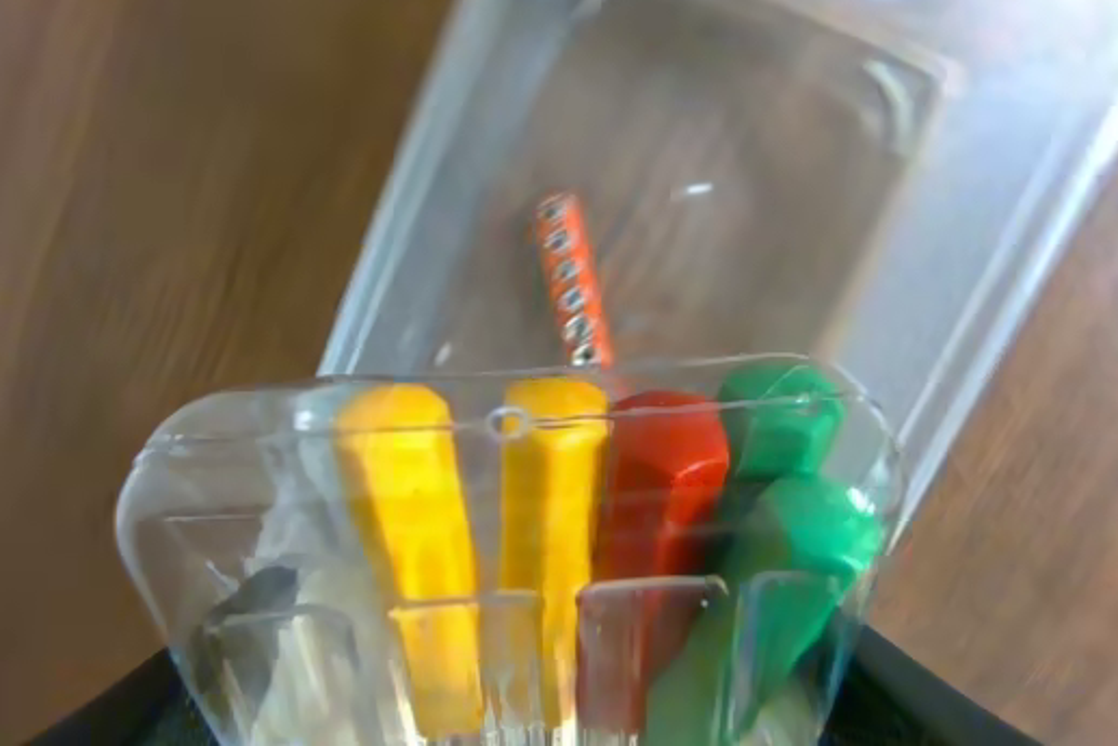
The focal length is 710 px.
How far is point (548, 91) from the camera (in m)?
0.302
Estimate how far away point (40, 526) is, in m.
0.359
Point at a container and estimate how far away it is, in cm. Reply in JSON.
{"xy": [827, 132], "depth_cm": 29.4}
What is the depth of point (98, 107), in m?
0.323
